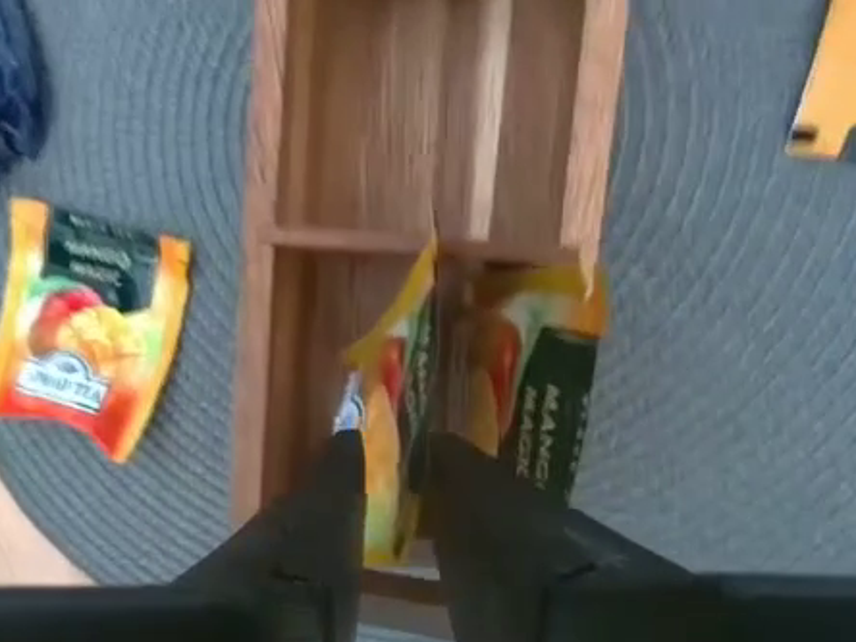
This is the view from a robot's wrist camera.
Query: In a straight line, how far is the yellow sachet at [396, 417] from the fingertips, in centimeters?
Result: The fingertips are 0.8 centimeters from the yellow sachet at [396, 417].
